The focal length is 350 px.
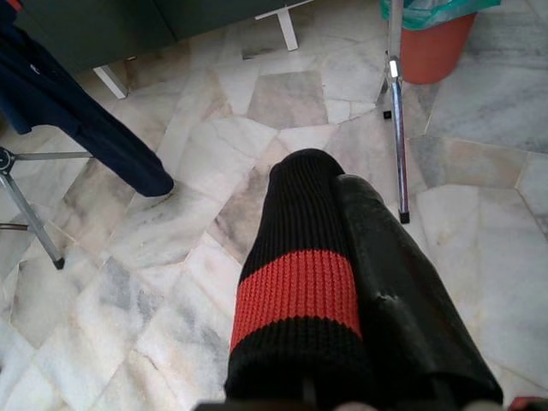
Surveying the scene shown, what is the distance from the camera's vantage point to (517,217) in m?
0.812

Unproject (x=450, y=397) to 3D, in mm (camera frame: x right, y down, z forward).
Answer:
(33, 36, 64)

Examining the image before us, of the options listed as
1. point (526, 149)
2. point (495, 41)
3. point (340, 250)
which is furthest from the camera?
point (495, 41)

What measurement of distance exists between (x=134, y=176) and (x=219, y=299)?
0.397m

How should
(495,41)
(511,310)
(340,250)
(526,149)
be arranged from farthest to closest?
(495,41) > (526,149) > (511,310) > (340,250)

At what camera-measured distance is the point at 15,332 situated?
41.24 inches

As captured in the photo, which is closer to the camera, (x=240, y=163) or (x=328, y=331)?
(x=328, y=331)

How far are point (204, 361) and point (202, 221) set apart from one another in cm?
38.7

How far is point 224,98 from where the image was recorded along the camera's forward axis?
1259 mm

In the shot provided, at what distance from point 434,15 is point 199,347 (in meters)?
0.980

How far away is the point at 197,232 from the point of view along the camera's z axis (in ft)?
3.365

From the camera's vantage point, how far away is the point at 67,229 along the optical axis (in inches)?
46.40

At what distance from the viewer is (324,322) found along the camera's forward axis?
0.072 meters

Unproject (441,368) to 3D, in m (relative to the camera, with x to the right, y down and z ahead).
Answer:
(0.032, 0.033, 0.067)

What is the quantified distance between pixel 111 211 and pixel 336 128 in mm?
786

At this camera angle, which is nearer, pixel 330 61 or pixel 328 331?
pixel 328 331

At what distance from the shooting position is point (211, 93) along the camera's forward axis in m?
1.288

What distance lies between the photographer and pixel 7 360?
3.321ft

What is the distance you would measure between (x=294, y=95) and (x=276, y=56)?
0.721 ft

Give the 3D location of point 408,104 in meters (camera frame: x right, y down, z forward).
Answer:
(0.396, -0.286, 1.024)

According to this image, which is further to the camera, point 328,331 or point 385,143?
point 385,143

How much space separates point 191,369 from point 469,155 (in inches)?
35.26

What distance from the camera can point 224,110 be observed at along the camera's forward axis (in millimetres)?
1231
